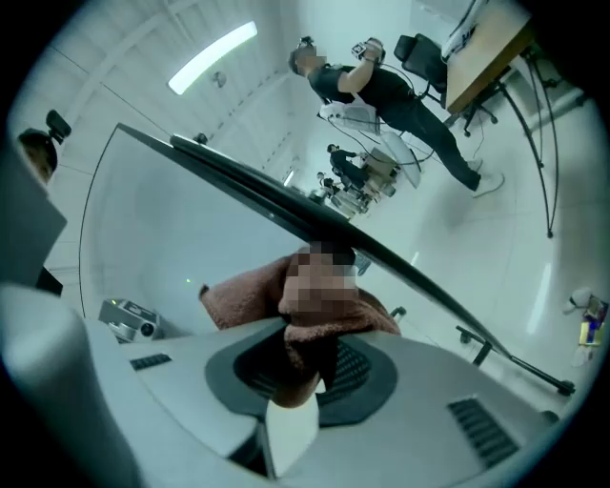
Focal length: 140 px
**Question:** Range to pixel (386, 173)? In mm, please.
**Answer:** I'd estimate 2427 millimeters.

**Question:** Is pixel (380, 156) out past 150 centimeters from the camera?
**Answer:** Yes

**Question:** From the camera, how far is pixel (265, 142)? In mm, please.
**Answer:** I'd say 2775 millimeters.

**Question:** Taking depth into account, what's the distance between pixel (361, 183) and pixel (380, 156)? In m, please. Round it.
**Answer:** Close to 0.67 meters.

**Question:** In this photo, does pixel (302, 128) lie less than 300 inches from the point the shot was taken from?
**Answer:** Yes

